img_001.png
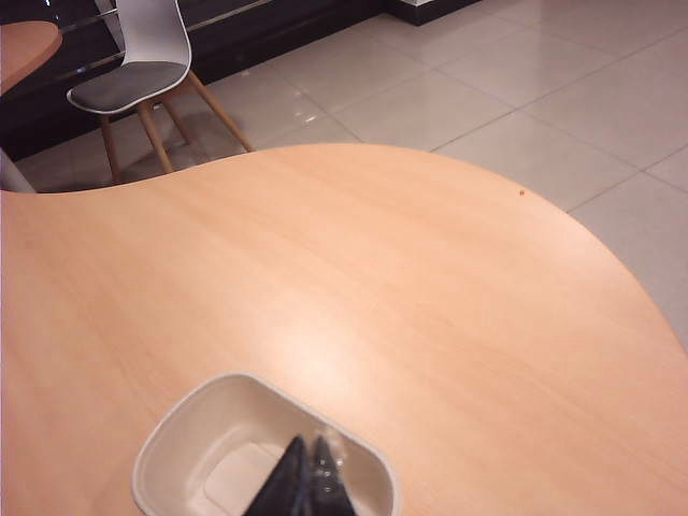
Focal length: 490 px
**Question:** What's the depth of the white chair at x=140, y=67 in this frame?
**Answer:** 2.01 meters, roughly.

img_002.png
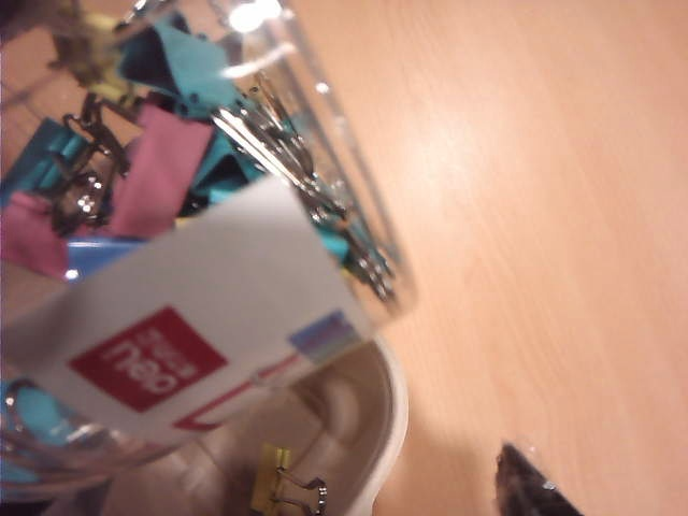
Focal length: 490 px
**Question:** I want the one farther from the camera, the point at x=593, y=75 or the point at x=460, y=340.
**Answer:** The point at x=593, y=75 is farther.

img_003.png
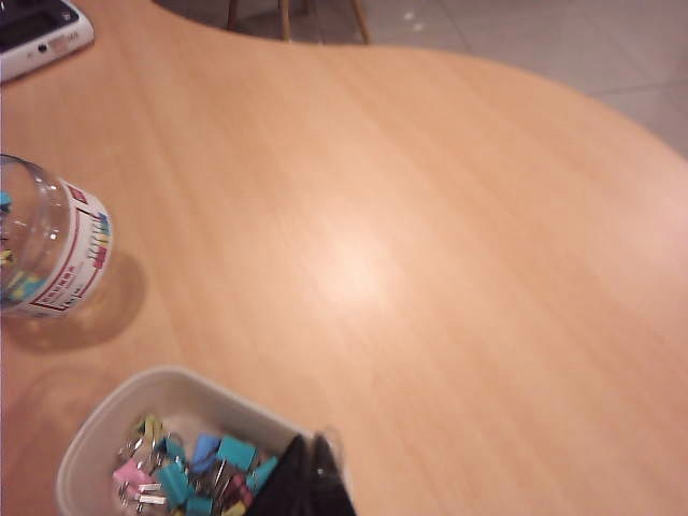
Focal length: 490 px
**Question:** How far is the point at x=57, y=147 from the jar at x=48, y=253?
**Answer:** Around 0.36 meters, point to point.

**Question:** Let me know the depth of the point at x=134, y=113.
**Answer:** Depth: 0.64 meters.

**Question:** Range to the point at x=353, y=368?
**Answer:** Roughly 0.41 meters.

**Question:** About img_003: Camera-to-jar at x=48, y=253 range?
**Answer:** 0.31 meters, roughly.

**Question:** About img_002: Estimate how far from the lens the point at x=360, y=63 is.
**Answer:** It's about 0.32 meters away.

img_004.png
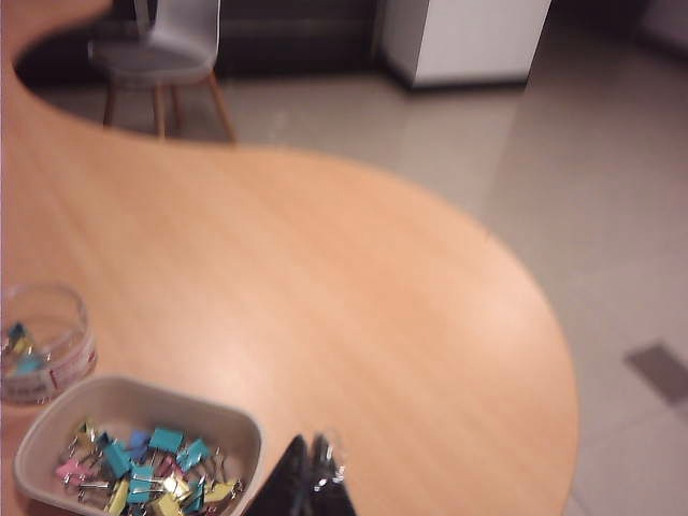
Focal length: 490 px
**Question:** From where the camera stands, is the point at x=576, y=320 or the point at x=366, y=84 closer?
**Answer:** The point at x=576, y=320.

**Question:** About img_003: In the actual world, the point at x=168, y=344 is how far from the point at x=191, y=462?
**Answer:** They're about 0.11 meters apart.

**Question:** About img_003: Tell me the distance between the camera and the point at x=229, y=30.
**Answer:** 2.21 meters or so.

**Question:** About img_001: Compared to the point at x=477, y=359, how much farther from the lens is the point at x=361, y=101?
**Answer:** Just about 2.07 meters.

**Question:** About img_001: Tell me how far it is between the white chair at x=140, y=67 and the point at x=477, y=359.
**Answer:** Looks like 2.06 meters.

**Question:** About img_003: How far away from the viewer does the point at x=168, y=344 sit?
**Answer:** Somewhere near 0.43 meters.

